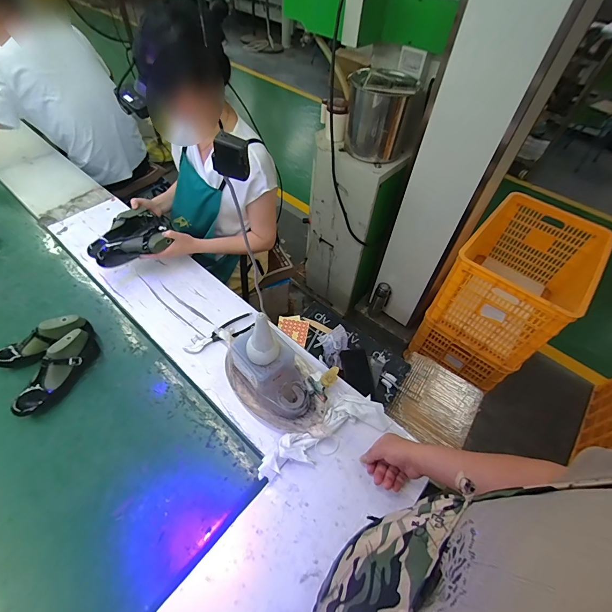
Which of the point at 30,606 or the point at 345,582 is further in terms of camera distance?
the point at 30,606

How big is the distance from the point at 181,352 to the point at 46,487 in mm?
373

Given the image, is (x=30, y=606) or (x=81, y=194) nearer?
(x=30, y=606)

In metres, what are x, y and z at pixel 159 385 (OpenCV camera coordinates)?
(-0.369, 0.200, 0.827)

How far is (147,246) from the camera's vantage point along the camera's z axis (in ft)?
3.015

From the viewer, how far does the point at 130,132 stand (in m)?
1.575

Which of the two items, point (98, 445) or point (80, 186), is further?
point (80, 186)

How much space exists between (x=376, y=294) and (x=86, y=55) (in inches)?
66.33

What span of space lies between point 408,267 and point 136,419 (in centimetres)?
130.1

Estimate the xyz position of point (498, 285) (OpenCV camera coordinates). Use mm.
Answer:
(660, -70, 1118)

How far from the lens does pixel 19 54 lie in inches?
48.15

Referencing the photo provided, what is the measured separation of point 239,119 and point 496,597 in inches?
40.70

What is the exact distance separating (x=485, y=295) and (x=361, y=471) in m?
0.812

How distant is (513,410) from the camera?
1.596 m

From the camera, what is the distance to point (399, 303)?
1674mm

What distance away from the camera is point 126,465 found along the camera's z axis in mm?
713

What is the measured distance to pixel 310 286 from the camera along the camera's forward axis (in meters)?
1.936

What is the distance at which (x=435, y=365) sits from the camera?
104.8 centimetres

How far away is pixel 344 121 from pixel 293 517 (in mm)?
1268

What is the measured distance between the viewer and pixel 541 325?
1.092 meters

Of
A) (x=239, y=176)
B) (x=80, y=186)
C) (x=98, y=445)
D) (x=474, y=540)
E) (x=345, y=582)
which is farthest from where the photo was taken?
(x=80, y=186)

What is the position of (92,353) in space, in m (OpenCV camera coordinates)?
(-0.560, 0.124, 0.861)

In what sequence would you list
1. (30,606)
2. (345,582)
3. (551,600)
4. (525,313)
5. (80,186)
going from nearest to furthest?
(551,600), (345,582), (30,606), (525,313), (80,186)
